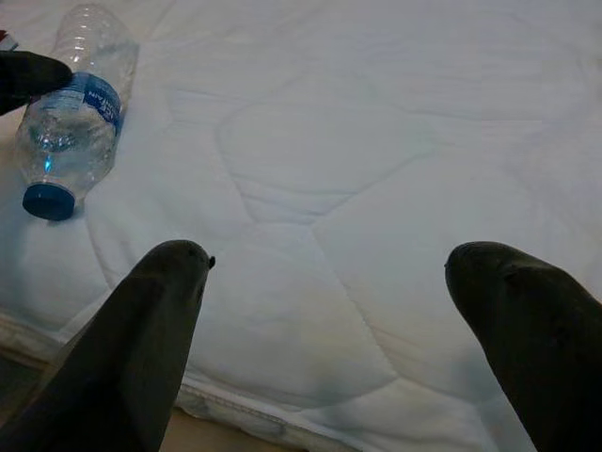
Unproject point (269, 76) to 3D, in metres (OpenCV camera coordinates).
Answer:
(-0.023, -0.114, 0.293)

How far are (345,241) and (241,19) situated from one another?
26.5 cm

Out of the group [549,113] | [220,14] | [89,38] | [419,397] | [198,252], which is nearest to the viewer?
[198,252]

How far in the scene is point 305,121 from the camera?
0.255m

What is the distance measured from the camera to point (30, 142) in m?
0.270

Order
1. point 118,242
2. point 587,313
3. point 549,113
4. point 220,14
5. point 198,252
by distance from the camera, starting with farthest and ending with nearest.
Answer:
point 220,14 → point 118,242 → point 549,113 → point 198,252 → point 587,313

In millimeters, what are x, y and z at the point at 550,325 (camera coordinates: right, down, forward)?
(44, 18, 66)

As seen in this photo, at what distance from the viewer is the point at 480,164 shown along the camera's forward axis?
20.2cm

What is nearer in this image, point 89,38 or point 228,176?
point 228,176

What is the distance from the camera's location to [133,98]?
0.321 meters

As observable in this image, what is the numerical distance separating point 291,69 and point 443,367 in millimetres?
231

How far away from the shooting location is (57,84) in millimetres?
271

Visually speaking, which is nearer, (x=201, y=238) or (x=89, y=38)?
(x=201, y=238)

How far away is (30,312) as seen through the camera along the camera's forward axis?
27.8 cm

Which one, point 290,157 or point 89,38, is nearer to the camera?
point 290,157

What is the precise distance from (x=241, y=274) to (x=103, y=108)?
186 millimetres

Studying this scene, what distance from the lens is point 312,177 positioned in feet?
0.749

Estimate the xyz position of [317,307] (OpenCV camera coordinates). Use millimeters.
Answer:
(10, 43, 197)

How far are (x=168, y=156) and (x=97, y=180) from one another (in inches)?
2.24

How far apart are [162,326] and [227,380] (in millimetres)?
166

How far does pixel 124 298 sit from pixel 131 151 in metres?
0.244

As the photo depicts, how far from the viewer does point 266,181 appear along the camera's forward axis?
0.236 m

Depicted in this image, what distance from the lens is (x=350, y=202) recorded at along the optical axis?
0.212 meters
